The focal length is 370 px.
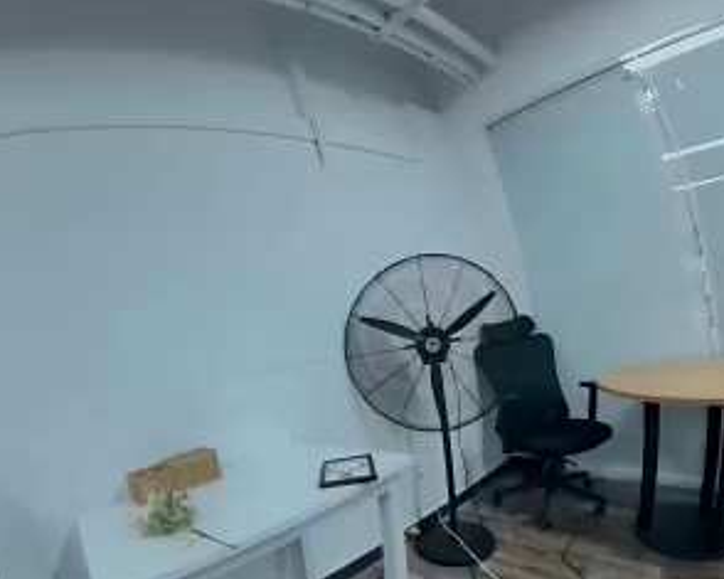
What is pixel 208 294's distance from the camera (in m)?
1.292

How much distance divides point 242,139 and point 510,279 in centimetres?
190.3

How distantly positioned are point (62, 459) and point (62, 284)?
22.58 inches

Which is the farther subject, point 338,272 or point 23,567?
point 338,272

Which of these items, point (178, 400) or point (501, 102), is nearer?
point (178, 400)

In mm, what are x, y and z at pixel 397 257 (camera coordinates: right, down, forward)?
(189, -169, 2091)

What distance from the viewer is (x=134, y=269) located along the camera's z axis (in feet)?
3.673

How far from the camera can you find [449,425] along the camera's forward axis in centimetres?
165.5

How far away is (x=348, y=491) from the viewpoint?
0.810m

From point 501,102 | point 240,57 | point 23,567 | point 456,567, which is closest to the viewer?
point 23,567

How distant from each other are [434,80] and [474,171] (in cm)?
75.8

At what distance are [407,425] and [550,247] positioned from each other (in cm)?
155.1

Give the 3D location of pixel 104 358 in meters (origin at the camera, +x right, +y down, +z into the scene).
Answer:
(-0.799, 0.184, 0.967)

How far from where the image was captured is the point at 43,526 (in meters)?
0.665

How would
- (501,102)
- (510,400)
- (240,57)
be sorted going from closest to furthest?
(240,57), (510,400), (501,102)

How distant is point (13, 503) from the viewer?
0.626 meters

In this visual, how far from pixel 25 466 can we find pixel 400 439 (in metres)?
1.645

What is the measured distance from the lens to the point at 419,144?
257.8cm

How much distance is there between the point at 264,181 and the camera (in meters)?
1.615

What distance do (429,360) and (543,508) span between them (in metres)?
1.090

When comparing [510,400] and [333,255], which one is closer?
[333,255]

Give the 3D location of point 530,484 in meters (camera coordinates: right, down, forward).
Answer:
(1.097, 1.087, 2.114)

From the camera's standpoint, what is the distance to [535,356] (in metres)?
2.343
